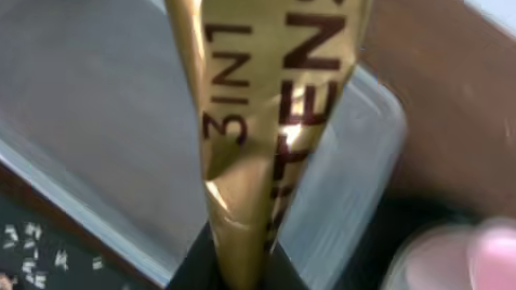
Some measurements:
From the fingertips, the distance to the shiny gold candy wrapper at (256, 84) comes to 5.3 centimetres.
